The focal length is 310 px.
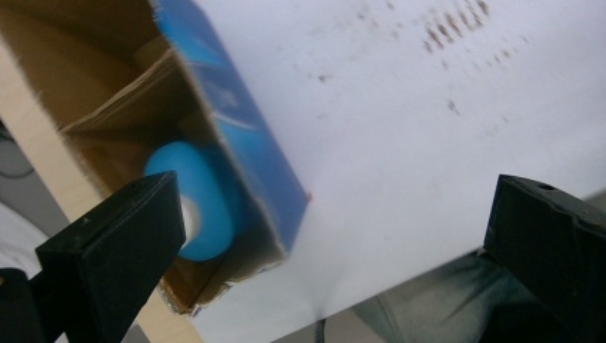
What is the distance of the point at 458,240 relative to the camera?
358mm

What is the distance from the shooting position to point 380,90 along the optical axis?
1.114ft

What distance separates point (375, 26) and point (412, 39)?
0.04m

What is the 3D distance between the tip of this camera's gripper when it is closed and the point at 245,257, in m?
0.15

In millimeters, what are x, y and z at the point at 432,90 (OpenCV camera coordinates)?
(140, -88, 335)

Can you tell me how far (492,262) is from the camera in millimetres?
555

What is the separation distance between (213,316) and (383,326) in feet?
0.90

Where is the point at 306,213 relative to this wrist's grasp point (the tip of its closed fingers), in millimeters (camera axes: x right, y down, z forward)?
(-6, 42, 254)

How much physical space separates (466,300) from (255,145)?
0.45 metres

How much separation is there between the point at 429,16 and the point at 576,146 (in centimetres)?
21.2

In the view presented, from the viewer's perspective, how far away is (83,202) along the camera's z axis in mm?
413

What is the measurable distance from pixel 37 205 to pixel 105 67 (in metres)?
1.22

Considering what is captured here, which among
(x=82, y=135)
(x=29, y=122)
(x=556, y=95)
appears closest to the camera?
(x=82, y=135)

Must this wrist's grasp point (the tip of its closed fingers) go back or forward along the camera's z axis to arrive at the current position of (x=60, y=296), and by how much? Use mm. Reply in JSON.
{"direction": "back", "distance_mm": 55}

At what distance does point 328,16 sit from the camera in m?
0.33

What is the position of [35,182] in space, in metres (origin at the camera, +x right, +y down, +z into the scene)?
(-1.005, 0.039, 1.151)

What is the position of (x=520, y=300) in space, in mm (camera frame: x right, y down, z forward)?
(341, 202, 482)

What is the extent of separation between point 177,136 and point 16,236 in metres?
1.26

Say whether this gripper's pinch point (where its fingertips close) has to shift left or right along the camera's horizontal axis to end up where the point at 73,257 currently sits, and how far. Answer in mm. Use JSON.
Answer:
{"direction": "left", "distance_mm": 51}

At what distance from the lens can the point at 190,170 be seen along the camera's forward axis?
8.54 inches

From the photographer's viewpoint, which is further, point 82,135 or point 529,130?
point 529,130

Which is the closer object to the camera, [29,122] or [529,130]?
[529,130]

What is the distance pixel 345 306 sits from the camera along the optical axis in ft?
1.25

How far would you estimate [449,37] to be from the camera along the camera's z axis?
325 mm

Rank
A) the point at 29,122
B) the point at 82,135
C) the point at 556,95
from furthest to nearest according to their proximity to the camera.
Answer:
the point at 29,122
the point at 556,95
the point at 82,135

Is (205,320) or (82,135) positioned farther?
(205,320)

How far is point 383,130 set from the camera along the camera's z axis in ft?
1.14
